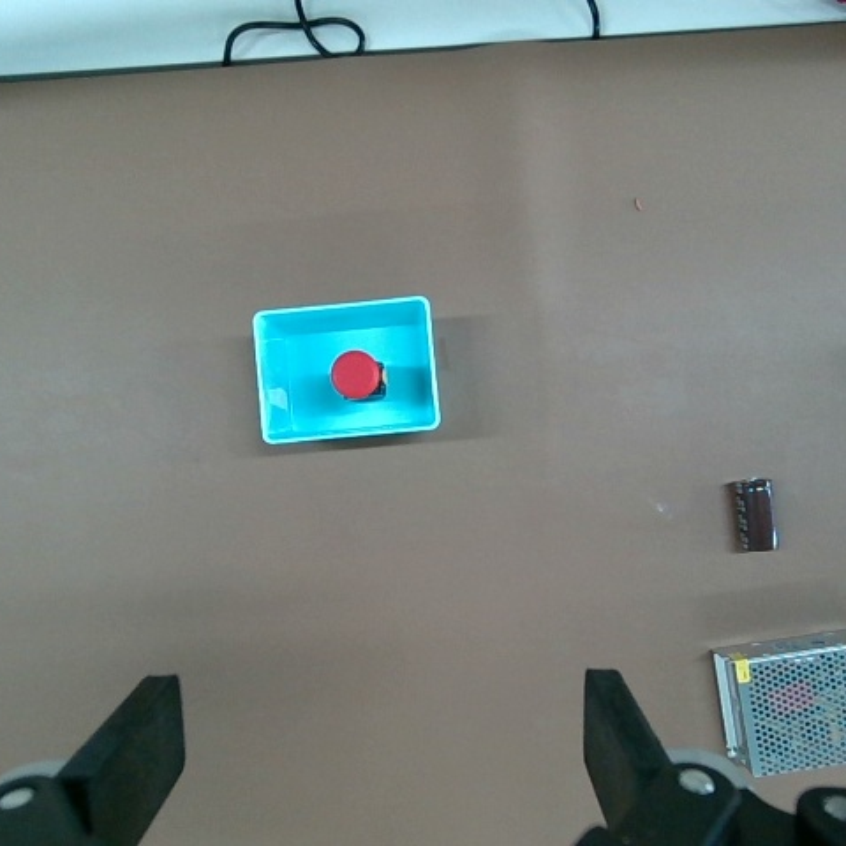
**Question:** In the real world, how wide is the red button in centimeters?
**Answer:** 3.9 cm

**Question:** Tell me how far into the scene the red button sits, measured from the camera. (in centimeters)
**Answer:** 53.9 cm

